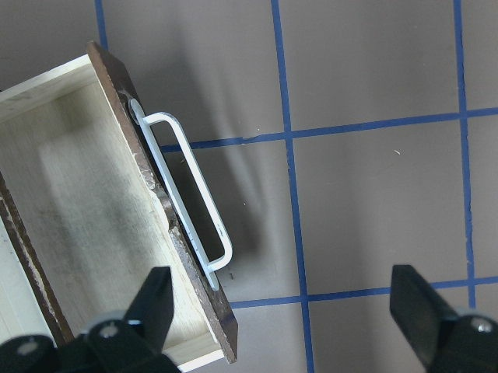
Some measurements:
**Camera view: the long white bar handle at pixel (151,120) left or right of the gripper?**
Left

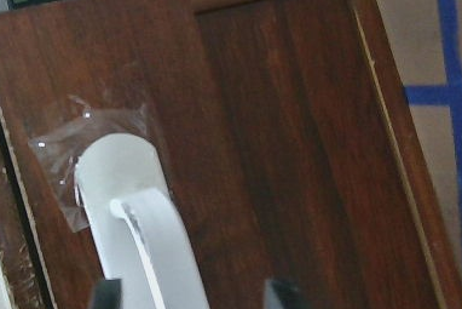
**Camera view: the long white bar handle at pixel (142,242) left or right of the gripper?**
Left

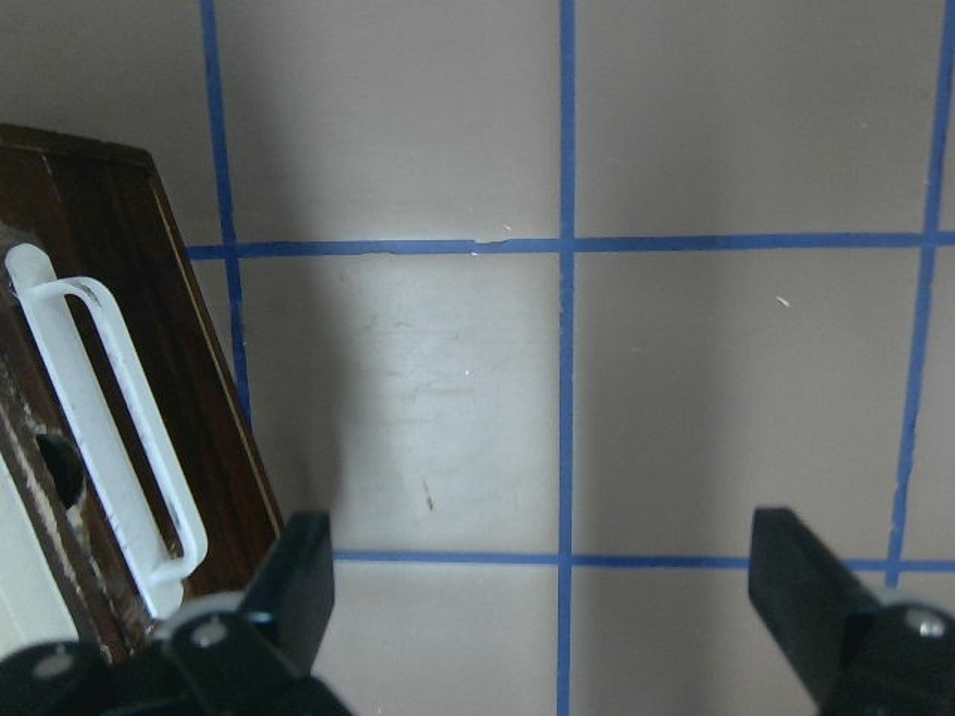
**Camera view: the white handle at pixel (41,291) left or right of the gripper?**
Left

